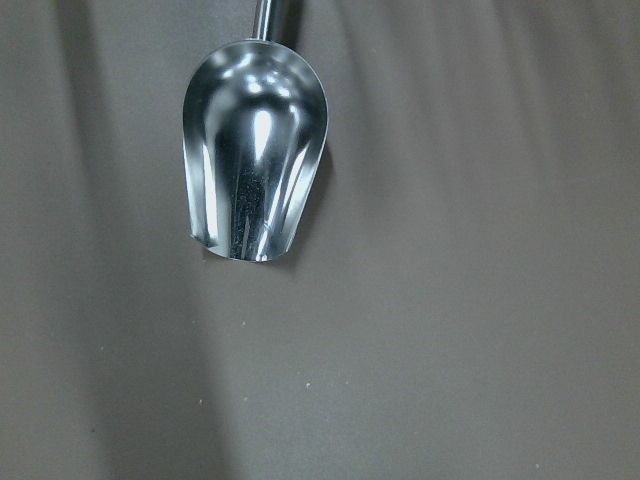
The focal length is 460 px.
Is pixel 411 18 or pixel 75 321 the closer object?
pixel 75 321

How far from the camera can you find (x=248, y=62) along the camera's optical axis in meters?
0.299

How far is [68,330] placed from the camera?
12.91 inches

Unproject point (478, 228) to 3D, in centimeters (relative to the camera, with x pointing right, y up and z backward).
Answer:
(11.9, 0.8, -34.9)

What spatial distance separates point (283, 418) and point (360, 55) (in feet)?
0.901

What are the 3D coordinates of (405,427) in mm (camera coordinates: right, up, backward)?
(62, -139, -341)

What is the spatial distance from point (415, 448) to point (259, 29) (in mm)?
313

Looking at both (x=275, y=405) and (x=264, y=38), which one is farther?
(x=275, y=405)

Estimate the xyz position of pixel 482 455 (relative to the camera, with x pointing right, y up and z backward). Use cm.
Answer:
(12.0, -16.2, -34.4)

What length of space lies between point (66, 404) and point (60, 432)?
0.065 feet

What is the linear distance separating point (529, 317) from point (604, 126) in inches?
6.29

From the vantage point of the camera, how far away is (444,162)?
0.349 metres

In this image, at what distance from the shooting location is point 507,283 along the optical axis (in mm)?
349

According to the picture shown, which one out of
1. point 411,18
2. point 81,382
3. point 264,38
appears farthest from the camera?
point 411,18

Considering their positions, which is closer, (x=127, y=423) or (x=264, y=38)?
(x=264, y=38)

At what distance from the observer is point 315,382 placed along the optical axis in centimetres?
33.8

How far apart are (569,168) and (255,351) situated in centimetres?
27.5

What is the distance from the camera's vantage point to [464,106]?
35.2 cm

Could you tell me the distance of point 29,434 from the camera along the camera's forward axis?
32.4 centimetres

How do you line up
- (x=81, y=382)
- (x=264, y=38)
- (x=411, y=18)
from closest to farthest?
(x=264, y=38)
(x=81, y=382)
(x=411, y=18)

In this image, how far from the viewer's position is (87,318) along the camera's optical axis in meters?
0.329

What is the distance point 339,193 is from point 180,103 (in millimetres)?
134

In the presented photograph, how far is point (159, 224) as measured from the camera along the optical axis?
335 millimetres
